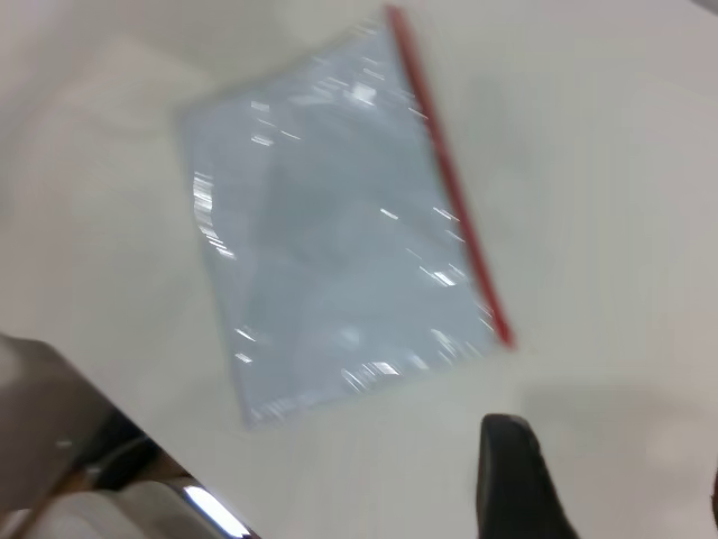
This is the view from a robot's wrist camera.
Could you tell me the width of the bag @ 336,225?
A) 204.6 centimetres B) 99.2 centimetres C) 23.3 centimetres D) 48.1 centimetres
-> C) 23.3 centimetres
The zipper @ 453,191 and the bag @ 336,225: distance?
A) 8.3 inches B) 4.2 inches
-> B) 4.2 inches
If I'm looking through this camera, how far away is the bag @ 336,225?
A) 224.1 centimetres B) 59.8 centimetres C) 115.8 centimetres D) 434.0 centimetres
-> B) 59.8 centimetres
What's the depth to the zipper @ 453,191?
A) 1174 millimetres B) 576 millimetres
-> B) 576 millimetres
